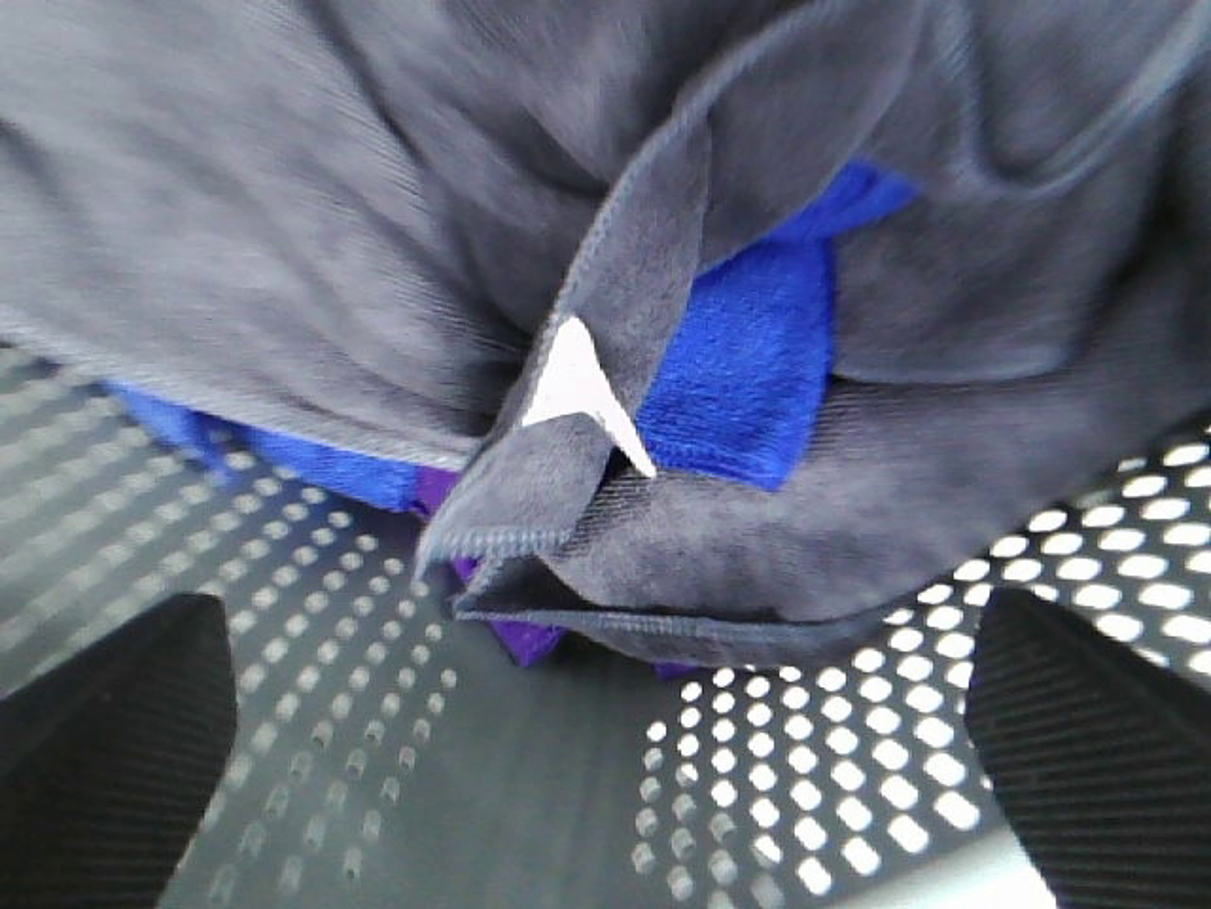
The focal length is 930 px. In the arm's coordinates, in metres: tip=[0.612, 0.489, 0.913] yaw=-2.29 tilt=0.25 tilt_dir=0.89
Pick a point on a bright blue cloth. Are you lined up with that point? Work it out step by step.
Bright blue cloth: at (748, 362)
Going straight down, the gripper lands at: (708, 394)
Offset right in the picture ≈ 0.008 m
Offset up in the picture ≈ 0.008 m
Picture right, in the arm's axes = (cos(yaw), sin(yaw)) = (cos(-2.29), sin(-2.29)) = (-0.659, -0.752)
Picture up, in the arm's axes = (-sin(yaw), cos(yaw)) = (0.752, -0.659)
Move = offset right * picture right + offset up * picture up = 0.008 * (-0.659, -0.752) + 0.008 * (0.752, -0.659) = (0.001, -0.011) m
Target = tip + move = (0.612, 0.489) + (0.001, -0.011) = (0.613, 0.478) m
Length of the move = sqrt(0.001^2 + (-0.011)^2) = 0.011 m
Lined up (within 0.02 m)? 0.011 < 0.02, so yes
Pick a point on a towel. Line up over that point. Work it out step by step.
Towel: at (343, 228)
Going straight down, the gripper lands at: (708, 394)
Offset right in the picture ≈ -0.089 m
Offset up in the picture ≈ 0.032 m
Picture right, in the arm's axes = (cos(yaw), sin(yaw)) = (cos(-2.29), sin(-2.29)) = (-0.659, -0.752)
Picture up, in the arm's axes = (-sin(yaw), cos(yaw)) = (0.752, -0.659)
Move = offset right * picture right + offset up * picture up = -0.089 * (-0.659, -0.752) + 0.032 * (0.752, -0.659) = (0.083, 0.046) m
Target = tip + move = (0.612, 0.489) + (0.083, 0.046) = (0.695, 0.535) m
Length of the move = sqrt(0.083^2 + 0.046^2) = 0.095 m
Lined up before moving (within 0.02 m)? 0.095 >= 0.02, so no
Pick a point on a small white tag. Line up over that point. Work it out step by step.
Small white tag: at (578, 379)
Going straight down, the gripper lands at: (708, 394)
Offset right in the picture ≈ -0.022 m
Offset up in the picture ≈ 0.013 m
Picture right, in the arm's axes = (cos(yaw), sin(yaw)) = (cos(-2.29), sin(-2.29)) = (-0.659, -0.752)
Picture up, in the arm's axes = (-sin(yaw), cos(yaw)) = (0.752, -0.659)
Move = offset right * picture right + offset up * picture up = -0.022 * (-0.659, -0.752) + 0.013 * (0.752, -0.659) = (0.024, 0.008) m
Target = tip + move = (0.612, 0.489) + (0.024, 0.008) = (0.636, 0.497) m
Length of the move = sqrt(0.024^2 + 0.008^2) = 0.025 m
Lined up before moving (within 0.02 m)? 0.025 >= 0.02, so no
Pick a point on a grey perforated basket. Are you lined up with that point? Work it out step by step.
Grey perforated basket: at (795, 760)
Going straight down, the gripper lands at: (708, 394)
Offset right in the picture ≈ 0.028 m
Offset up in the picture ≈ -0.078 m
Picture right, in the arm's axes = (cos(yaw), sin(yaw)) = (cos(-2.29), sin(-2.29)) = (-0.659, -0.752)
Picture up, in the arm's axes = (-sin(yaw), cos(yaw)) = (0.752, -0.659)
Move = offset right * picture right + offset up * picture up = 0.028 * (-0.659, -0.752) + (-0.078) * (0.752, -0.659) = (-0.077, 0.030) m
Target = tip + move = (0.612, 0.489) + (-0.077, 0.030) = (0.535, 0.519) m
Length of the move = sqrt((-0.077)^2 + 0.030^2) = 0.083 m
Lined up (within 0.02 m)? 0.083 >= 0.02, so no
